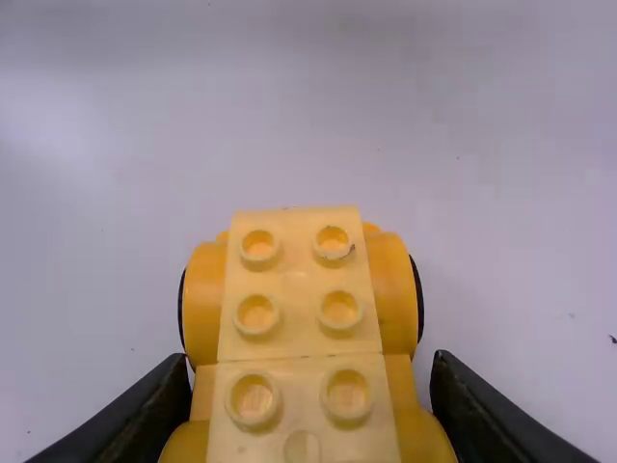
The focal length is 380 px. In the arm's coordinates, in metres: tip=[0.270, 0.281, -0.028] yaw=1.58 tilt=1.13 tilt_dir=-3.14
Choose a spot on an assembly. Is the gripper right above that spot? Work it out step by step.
Assembly: pixel (301, 318)
Spot straight below the gripper: (312, 374)
Error right in the picture ≈ -0.002 m
Error up in the picture ≈ 0.000 m
Picture right, in the arm's axes = (cos(yaw), sin(yaw)) = (cos(1.58), sin(1.58)) = (-0.009, 1.000)
Picture up, in the arm's axes = (-sin(yaw), cos(yaw)) = (-1.000, -0.009)
Move = error right × picture right + error up × picture up = -0.002 × (-0.009, 1.000) + 0.000 × (-1.000, -0.009) = (0.000, -0.002) m
Target = tip + move = (0.270, 0.281) + (0.000, -0.002) = (0.270, 0.279) m
Distance to move = √(0.000² + (-0.002)²) = 0.002 m
Lined up (within 0.02 m)? 0.002 < 0.02, so yes
